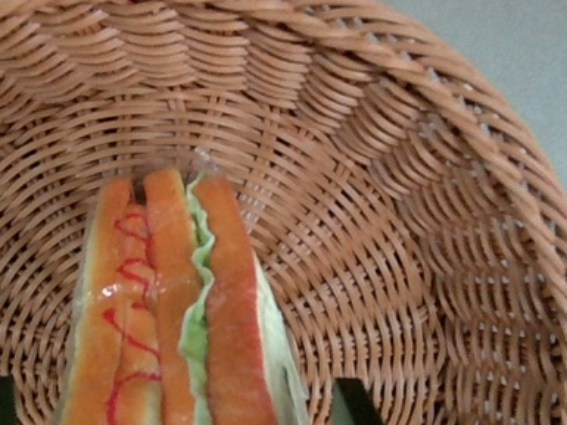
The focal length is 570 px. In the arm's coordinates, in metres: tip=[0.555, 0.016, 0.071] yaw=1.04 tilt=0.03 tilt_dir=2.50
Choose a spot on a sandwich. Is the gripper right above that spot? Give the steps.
Sandwich: at (173, 349)
Spot straight below the gripper: (178, 391)
Gap right in the picture: about 0.001 m
Gap up in the picture: about 0.024 m
Picture right, in the arm's axes = (cos(yaw), sin(yaw)) = (cos(1.04), sin(1.04)) = (0.506, 0.862)
Picture up, in the arm's axes = (-sin(yaw), cos(yaw)) = (-0.862, 0.506)
Move = gap right * picture right + gap up * picture up = 0.001 * (0.506, 0.862) + 0.024 * (-0.862, 0.506) = (-0.020, 0.013) m
New position = tip + move = (0.555, 0.016) + (-0.020, 0.013) = (0.535, 0.029) m
Distance to move = sqrt((-0.020)^2 + 0.013^2) = 0.024 m
Lined up (within 0.02 m)? 0.024 >= 0.02, so no
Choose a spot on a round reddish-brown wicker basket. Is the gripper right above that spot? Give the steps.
Round reddish-brown wicker basket: at (408, 216)
Spot straight below the gripper: (178, 391)
Gap right in the picture: about 0.082 m
Gap up in the picture: about 0.042 m
Picture right, in the arm's axes = (cos(yaw), sin(yaw)) = (cos(1.04), sin(1.04)) = (0.506, 0.862)
Picture up, in the arm's axes = (-sin(yaw), cos(yaw)) = (-0.862, 0.506)
Move = gap right * picture right + gap up * picture up = 0.082 * (0.506, 0.862) + 0.042 * (-0.862, 0.506) = (0.005, 0.092) m
New position = tip + move = (0.555, 0.016) + (0.005, 0.092) = (0.560, 0.108) m
Distance to move = sqrt(0.005^2 + 0.092^2) = 0.092 m
Lined up (within 0.02 m)? 0.092 >= 0.02, so no
